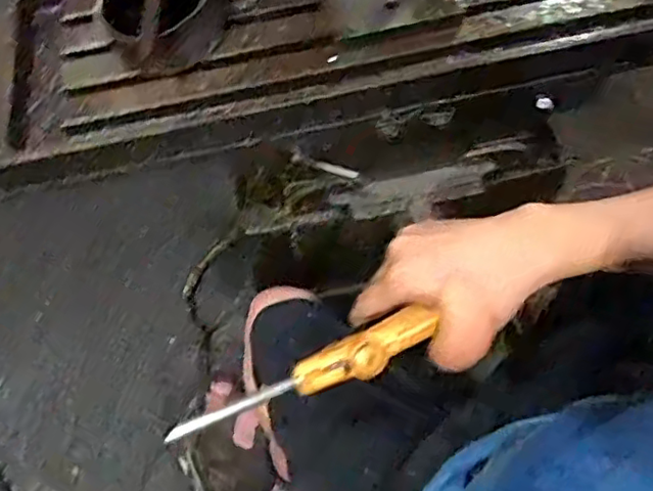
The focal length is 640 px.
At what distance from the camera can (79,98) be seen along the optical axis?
0.610m

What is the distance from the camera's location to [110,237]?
1429 millimetres

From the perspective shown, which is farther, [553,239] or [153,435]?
[153,435]

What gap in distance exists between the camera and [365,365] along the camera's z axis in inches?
14.45

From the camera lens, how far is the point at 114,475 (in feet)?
4.327

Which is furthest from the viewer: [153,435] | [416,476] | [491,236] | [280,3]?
[153,435]

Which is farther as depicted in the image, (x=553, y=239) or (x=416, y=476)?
(x=416, y=476)

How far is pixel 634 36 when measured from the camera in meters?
0.604

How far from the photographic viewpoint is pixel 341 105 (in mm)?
604

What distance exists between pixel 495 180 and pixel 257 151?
28.8 centimetres

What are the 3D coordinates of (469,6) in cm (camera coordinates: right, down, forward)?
(14.0, -23.4, 60.6)

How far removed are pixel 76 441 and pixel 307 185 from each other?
2.990 ft

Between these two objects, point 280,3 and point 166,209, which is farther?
point 166,209

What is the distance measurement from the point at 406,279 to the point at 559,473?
0.128 m

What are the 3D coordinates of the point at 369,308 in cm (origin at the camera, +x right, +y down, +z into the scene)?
(2.7, 3.8, 41.6)

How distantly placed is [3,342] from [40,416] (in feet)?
0.620

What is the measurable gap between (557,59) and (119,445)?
113.1cm

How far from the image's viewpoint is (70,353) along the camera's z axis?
142.6cm

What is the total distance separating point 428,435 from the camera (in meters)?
0.598

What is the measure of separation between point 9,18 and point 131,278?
86.1cm

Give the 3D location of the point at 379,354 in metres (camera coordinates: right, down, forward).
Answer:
(0.029, 0.059, 0.370)

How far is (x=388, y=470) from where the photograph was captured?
583mm

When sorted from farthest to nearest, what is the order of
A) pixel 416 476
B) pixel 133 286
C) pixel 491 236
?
1. pixel 133 286
2. pixel 416 476
3. pixel 491 236
